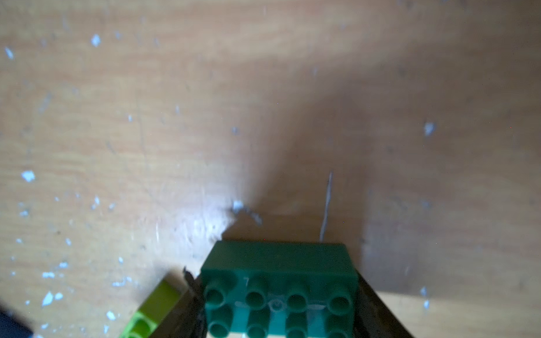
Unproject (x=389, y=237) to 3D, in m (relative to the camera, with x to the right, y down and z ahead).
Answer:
(0.053, 0.028, 0.087)

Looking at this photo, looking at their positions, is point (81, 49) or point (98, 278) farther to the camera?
point (98, 278)

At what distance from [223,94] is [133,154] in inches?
2.07

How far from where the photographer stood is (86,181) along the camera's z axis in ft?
0.331

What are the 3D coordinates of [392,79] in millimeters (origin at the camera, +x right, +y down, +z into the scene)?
(45, -31, 72)

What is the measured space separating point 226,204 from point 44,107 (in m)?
0.096

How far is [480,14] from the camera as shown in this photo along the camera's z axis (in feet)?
0.211

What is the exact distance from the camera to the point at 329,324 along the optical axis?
74 mm

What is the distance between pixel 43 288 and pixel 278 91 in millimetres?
184

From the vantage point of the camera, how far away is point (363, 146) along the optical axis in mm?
79

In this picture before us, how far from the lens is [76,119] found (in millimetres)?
93

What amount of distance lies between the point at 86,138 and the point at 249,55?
0.287 ft

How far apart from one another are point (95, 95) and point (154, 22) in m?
0.042

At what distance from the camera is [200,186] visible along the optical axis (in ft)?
0.305

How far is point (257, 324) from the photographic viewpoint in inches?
3.03

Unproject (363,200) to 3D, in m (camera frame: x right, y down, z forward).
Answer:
(0.040, 0.013, 0.084)

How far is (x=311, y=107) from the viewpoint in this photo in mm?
78

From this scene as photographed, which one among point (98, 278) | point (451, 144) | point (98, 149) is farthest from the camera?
point (98, 278)

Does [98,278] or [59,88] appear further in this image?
[98,278]

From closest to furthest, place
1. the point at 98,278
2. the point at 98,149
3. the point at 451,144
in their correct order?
the point at 451,144 < the point at 98,149 < the point at 98,278

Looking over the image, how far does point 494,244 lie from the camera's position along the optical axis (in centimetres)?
8.2

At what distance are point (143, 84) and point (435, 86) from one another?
0.379 feet

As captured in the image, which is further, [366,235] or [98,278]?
[98,278]
